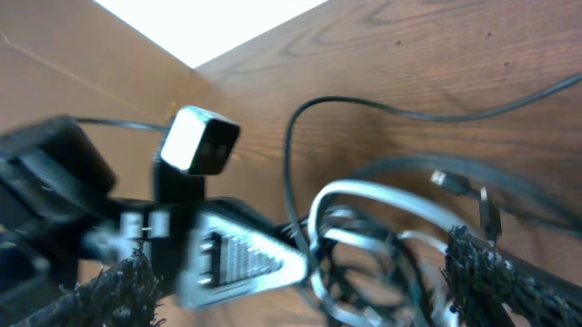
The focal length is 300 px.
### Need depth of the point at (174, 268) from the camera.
183 mm

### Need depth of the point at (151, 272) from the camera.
99 mm

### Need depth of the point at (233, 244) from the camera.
180 mm

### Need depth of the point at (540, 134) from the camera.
246 mm

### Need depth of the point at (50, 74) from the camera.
750 mm

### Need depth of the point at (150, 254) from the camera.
172 mm

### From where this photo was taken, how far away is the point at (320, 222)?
168 mm

